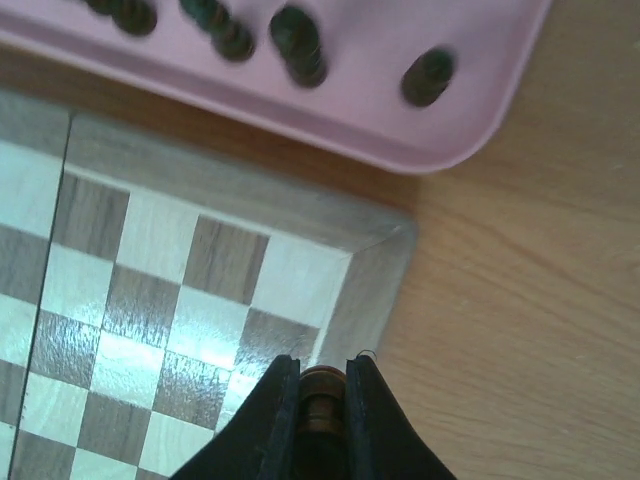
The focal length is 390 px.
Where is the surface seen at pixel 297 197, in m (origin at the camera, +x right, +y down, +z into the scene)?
(-0.009, -0.016, 0.151)

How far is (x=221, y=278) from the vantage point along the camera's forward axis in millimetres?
159

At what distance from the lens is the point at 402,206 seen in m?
0.173

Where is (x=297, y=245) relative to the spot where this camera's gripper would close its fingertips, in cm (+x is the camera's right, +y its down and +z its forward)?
(-1.0, -3.1, 5.9)

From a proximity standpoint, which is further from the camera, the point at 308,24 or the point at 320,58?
the point at 320,58

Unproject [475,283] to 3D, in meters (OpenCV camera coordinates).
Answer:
(0.070, 0.020, 0.176)

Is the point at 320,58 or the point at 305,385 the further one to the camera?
the point at 320,58

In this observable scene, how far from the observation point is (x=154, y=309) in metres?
0.164

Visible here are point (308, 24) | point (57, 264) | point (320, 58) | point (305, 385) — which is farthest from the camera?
point (57, 264)

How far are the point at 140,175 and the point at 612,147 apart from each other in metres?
0.194

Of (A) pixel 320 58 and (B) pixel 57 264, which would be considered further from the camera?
(B) pixel 57 264

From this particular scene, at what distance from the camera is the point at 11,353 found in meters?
0.172

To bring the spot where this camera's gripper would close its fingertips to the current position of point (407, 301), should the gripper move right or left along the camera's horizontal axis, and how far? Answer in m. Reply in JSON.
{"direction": "right", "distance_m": 0.039}

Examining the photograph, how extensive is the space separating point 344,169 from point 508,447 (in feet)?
0.510

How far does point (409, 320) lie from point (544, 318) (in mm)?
61

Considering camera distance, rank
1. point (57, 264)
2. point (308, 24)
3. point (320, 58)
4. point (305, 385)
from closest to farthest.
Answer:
point (305, 385), point (308, 24), point (320, 58), point (57, 264)

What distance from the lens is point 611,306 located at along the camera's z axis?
0.567 feet

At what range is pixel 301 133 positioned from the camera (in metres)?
0.157

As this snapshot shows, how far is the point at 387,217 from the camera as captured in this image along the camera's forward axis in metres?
0.150

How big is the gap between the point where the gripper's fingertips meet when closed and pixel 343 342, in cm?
6.6

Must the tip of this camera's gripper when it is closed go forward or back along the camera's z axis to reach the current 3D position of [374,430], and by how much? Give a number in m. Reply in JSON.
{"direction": "back", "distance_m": 0.036}

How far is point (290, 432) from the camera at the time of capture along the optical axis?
0.065 meters

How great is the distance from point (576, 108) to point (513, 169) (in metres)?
0.034

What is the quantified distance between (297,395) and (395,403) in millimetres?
19

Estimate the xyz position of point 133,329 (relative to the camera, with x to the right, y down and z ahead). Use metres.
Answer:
(-0.080, 0.038, 0.166)

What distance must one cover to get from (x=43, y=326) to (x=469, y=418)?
20.0cm

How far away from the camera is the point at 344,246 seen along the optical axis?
0.503ft
